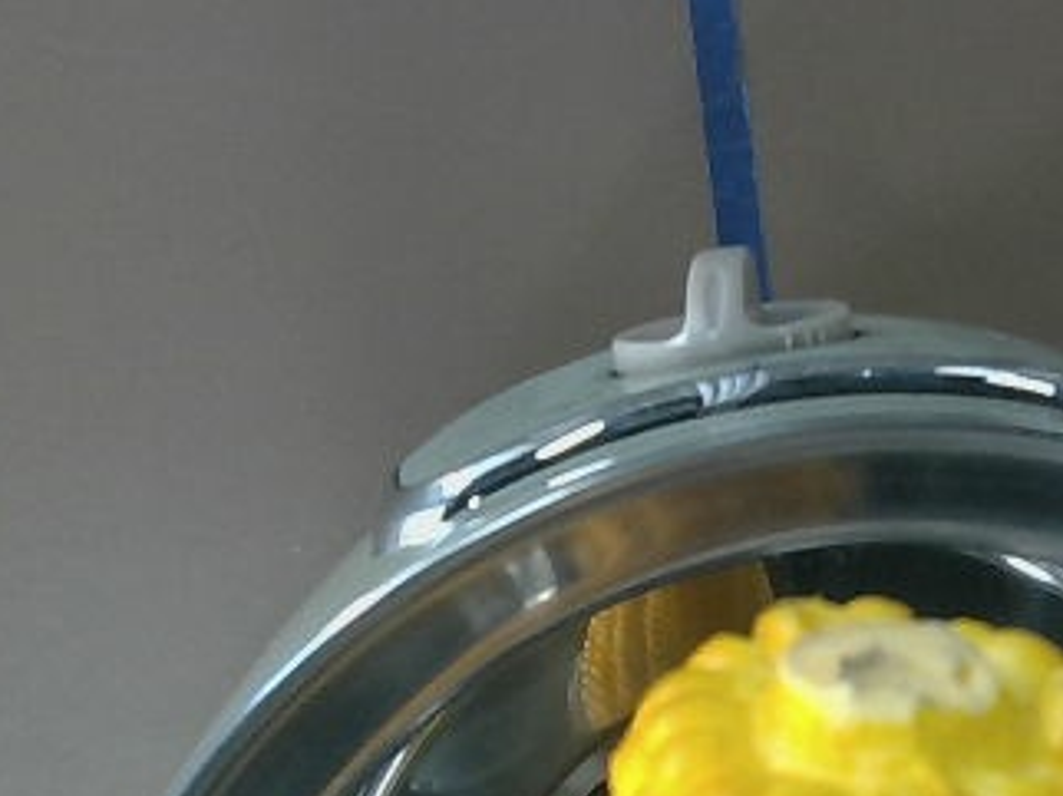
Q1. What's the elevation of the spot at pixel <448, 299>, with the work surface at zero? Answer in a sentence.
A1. Measured up from the work surface, the spot at pixel <448, 299> is at 0.0 cm.

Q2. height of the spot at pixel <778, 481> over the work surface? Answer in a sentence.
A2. Measured up from the work surface, the spot at pixel <778, 481> is at 12.6 cm.

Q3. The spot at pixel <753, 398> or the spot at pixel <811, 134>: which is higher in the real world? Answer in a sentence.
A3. Of the spot at pixel <753, 398> and the spot at pixel <811, 134>, the spot at pixel <753, 398> is higher.

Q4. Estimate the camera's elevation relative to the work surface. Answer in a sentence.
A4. The lens's height over the work surface is 32.8 cm.

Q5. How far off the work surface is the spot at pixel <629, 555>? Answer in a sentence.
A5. The spot at pixel <629, 555> is 12.4 cm above the work surface.

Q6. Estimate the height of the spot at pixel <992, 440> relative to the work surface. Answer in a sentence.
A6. Measured up from the work surface, the spot at pixel <992, 440> is at 12.9 cm.

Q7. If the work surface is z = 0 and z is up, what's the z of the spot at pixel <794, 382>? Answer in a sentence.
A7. Relative to the work surface, the height of the spot at pixel <794, 382> is 11.9 cm.

